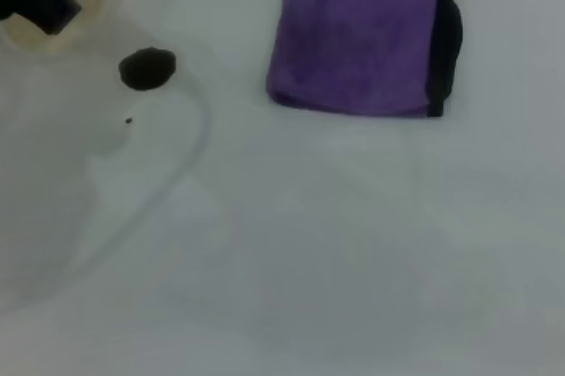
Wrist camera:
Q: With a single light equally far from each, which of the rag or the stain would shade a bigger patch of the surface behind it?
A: the rag
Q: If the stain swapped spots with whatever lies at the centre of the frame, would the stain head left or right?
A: right
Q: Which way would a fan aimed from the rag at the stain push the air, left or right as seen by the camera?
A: left
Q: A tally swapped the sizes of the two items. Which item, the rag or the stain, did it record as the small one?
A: the rag
